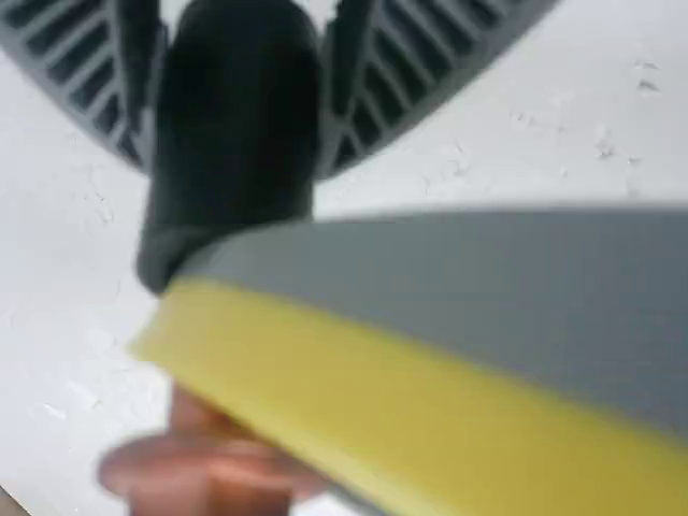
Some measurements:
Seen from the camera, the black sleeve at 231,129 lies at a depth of 68 millimeters.
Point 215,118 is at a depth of 68 millimeters.
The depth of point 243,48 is 71 millimeters.
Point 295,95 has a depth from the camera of 74 millimeters.
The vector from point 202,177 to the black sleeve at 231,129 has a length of 8 millimeters.
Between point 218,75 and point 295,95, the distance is 11 millimeters.
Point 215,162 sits 67 millimeters from the camera.
